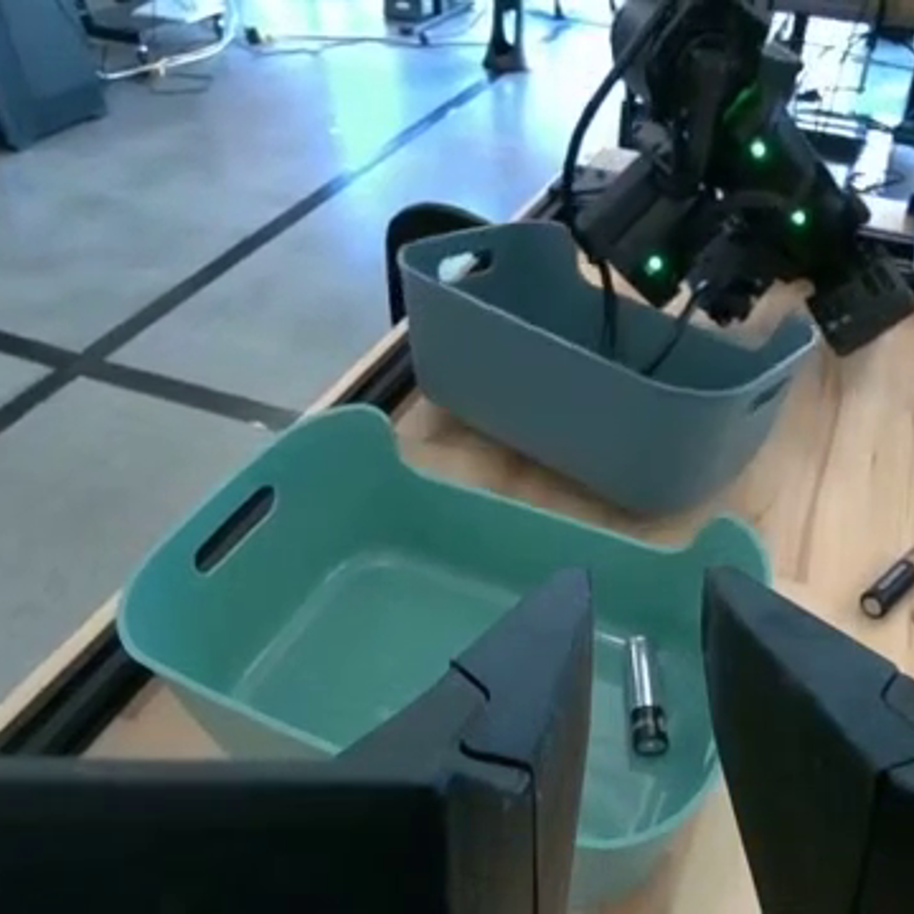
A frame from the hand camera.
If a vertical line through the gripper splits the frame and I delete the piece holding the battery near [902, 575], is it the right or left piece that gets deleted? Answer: right
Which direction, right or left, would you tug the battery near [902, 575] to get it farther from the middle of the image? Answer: right
